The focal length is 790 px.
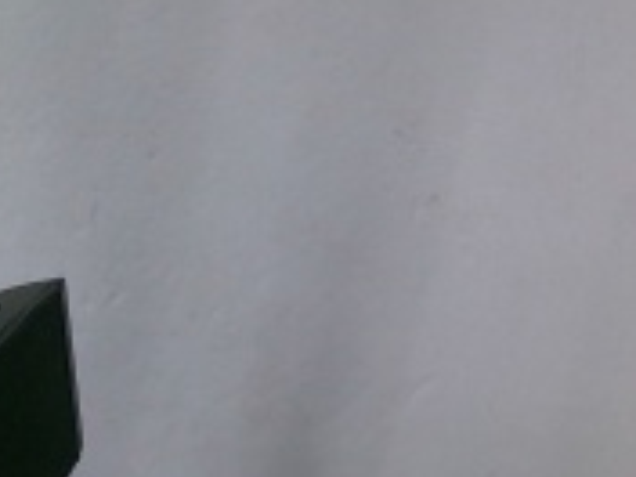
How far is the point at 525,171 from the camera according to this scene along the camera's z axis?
221mm

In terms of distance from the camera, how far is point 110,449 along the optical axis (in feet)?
0.724

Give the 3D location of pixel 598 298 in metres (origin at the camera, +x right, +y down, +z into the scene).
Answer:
(0.079, 0.017, 0.222)

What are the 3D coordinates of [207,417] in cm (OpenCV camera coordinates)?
(-3.1, 5.1, 22.1)

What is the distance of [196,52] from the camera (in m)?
0.220

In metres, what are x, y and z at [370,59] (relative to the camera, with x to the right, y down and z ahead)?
(0.014, -0.049, 0.220)

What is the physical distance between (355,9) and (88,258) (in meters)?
0.101

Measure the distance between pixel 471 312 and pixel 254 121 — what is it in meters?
0.081

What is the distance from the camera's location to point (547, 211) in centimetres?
22.2

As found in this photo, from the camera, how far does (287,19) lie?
22.0 cm

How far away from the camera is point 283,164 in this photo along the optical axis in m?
0.220

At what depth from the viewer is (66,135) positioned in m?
0.219

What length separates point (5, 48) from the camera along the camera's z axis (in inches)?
8.61

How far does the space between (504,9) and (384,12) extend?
0.033 m

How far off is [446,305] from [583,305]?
39mm

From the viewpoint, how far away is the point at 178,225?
0.722ft

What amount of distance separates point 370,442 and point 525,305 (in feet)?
0.194

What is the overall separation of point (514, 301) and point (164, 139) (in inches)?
4.25
